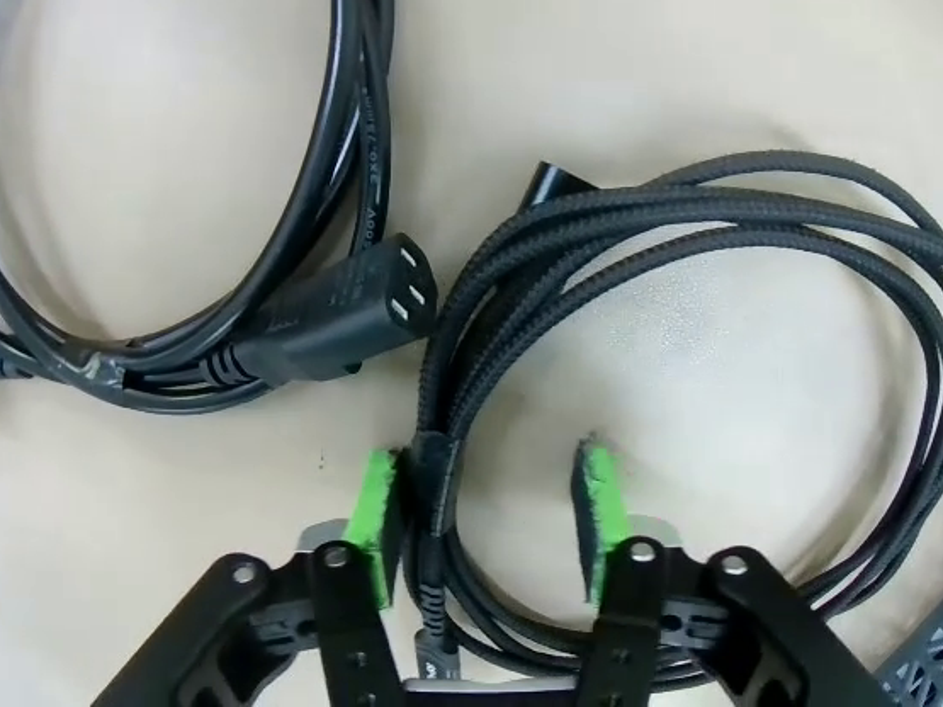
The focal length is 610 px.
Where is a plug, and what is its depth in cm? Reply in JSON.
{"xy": [367, 306], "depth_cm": 11.1}
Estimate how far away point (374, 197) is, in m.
0.131
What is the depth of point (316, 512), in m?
0.164
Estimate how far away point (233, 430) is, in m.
0.156
